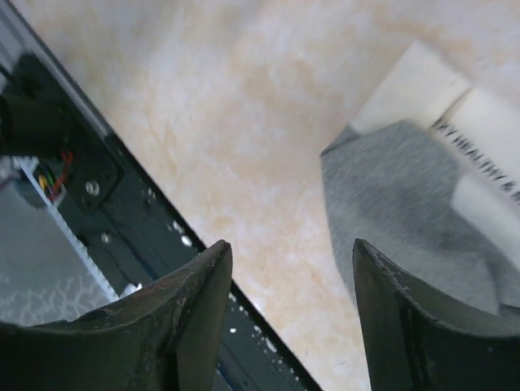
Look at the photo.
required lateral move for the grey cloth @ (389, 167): Right
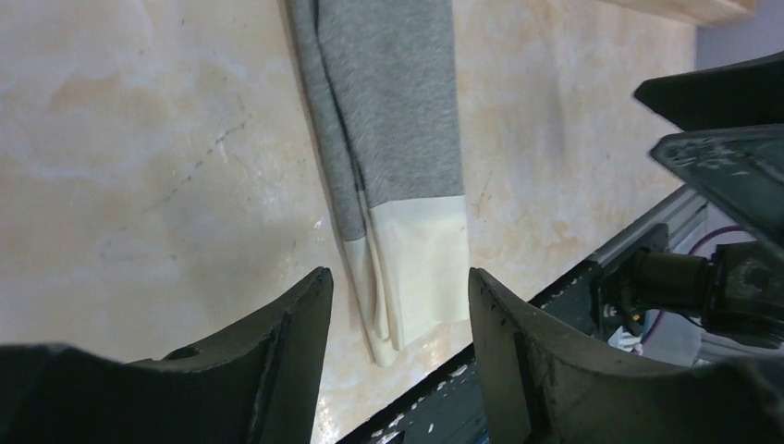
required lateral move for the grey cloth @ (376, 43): Left
